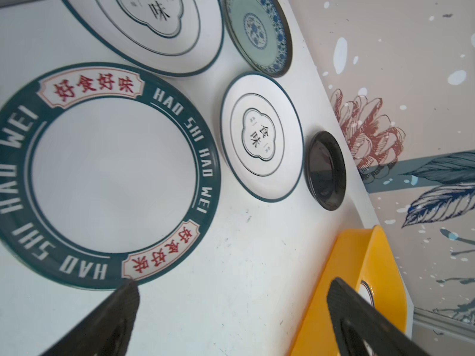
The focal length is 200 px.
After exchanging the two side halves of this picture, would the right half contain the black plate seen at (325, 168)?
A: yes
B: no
B

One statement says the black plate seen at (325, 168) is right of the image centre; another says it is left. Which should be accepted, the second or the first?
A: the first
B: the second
A

